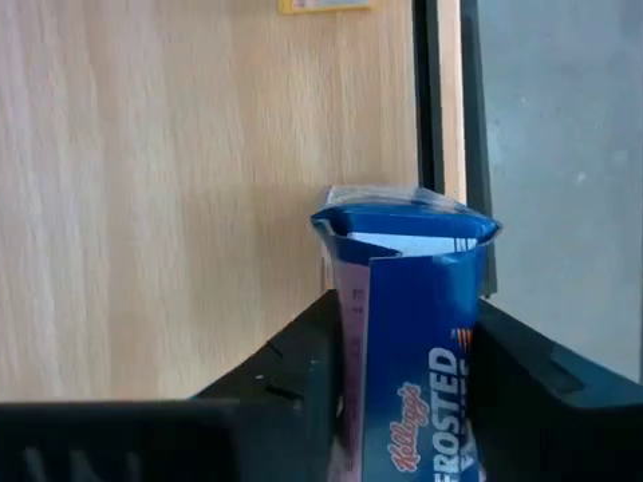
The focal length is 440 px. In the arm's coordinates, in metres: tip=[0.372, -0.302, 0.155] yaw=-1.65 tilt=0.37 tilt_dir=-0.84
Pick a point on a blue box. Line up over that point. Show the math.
Blue box: pixel (402, 350)
Spot straight below the gripper: (333, 258)
Gap right in the image ≈ -0.013 m, after correcting for the viewing angle (in raw pixels, the point is right of the landing spot)
Gap up in the image ≈ 0.002 m
Image right, in the arm's axes = (cos(yaw), sin(yaw)) = (cos(-1.65), sin(-1.65)) = (-0.079, -0.997)
Image up, in the arm's axes = (-sin(yaw), cos(yaw)) = (0.997, -0.079)
Move = gap right × image right + gap up × image up = -0.013 × (-0.079, -0.997) + 0.002 × (0.997, -0.079) = (0.003, 0.013) m
Goal = tip + move = (0.372, -0.302) + (0.003, 0.013) = (0.375, -0.289) m
Length of the move = √(0.003² + 0.013²) = 0.013 m
Lined up before moving (within 0.02 m)? 0.013 < 0.02, so yes
